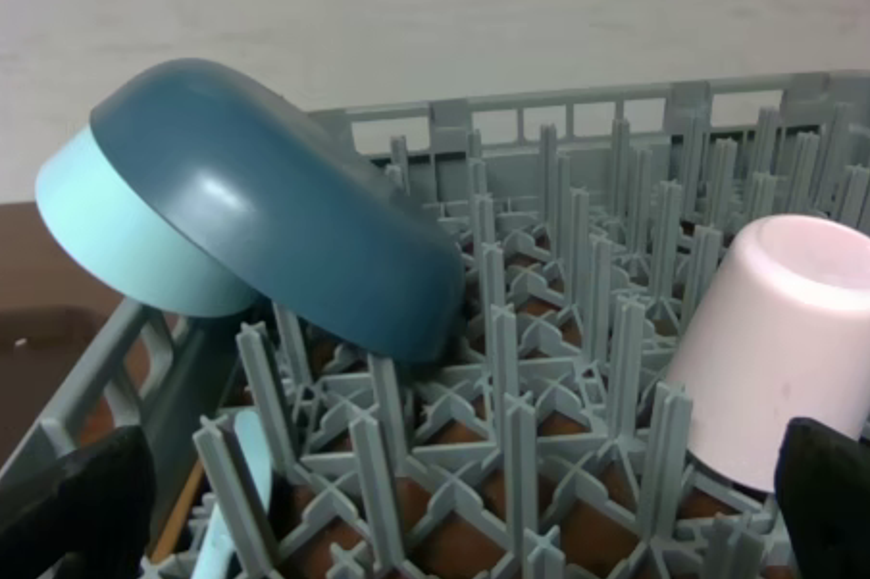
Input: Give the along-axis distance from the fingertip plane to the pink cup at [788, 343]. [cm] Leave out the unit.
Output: 10.3
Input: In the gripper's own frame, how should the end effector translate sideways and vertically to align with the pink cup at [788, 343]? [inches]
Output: right: 4.3 and down: 1.7
